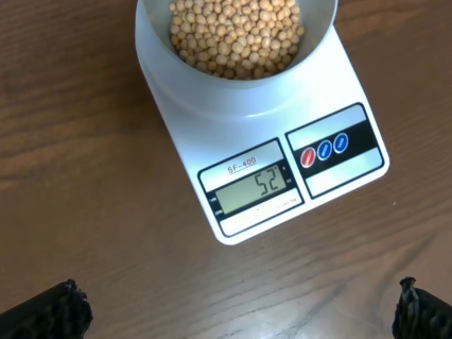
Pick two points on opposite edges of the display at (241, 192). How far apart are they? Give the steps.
Real size: about 5.2 cm
Edges: (219, 203), (281, 175)
Apparent size = sqrt((281 - 219)^2 + (203 - 175)^2) = 68 px
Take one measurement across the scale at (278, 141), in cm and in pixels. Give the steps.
Real size: about 15.0 cm
Edges: (168, 129), (344, 51)
Apparent size = sqrt((344 - 168)^2 + (129 - 51)^2) = 193 px
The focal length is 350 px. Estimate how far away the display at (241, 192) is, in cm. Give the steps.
Distance = focal length * real size / apparent size = 350 * 5.2 / 68 = 26.8 cm
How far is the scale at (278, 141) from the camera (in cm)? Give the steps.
Distance = focal length * real size / apparent size = 350 * 15.0 / 193 = 27.2 cm
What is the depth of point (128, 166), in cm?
27.3
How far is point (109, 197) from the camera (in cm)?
27.0
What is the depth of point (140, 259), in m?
0.27
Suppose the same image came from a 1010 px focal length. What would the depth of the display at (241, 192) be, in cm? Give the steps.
Distance = focal length * real size / apparent size = 1010 * 5.2 / 68 = 77.2 cm
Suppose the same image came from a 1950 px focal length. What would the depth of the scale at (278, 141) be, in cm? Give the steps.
Distance = focal length * real size / apparent size = 1950 * 15.0 / 193 = 151.6 cm
